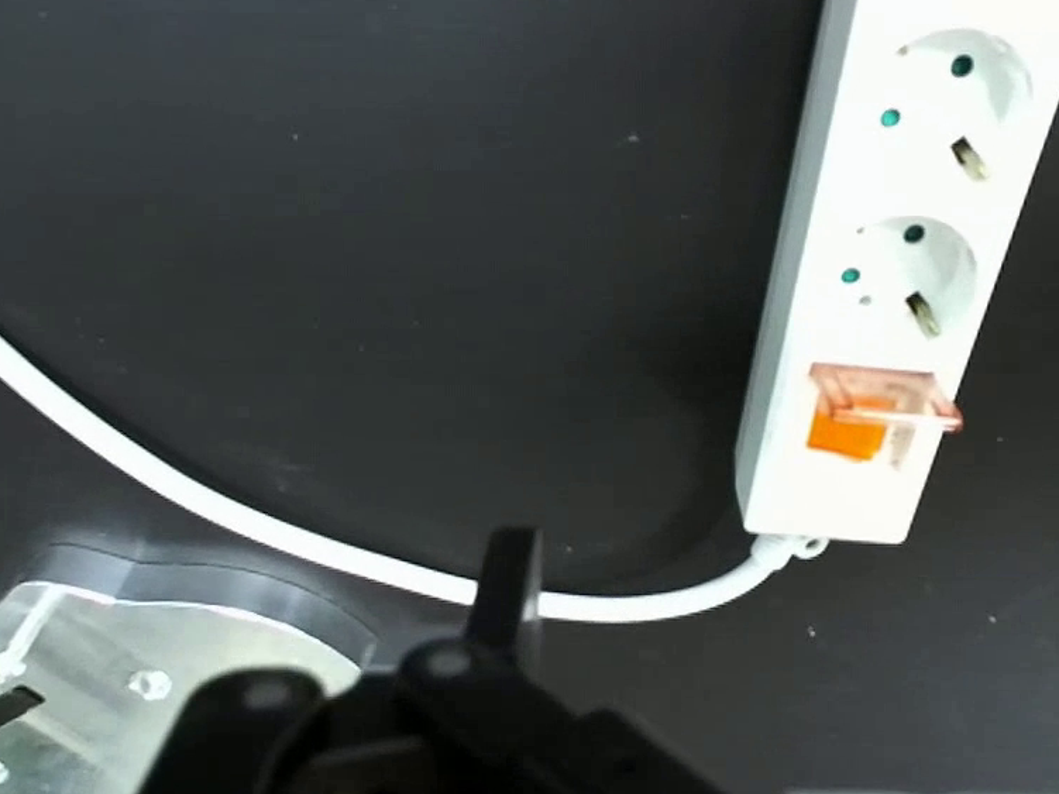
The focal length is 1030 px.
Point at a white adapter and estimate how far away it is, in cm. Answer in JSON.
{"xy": [955, 20], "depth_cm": 22.6}
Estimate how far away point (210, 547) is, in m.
0.37
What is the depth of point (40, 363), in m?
0.32
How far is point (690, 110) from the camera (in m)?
0.27
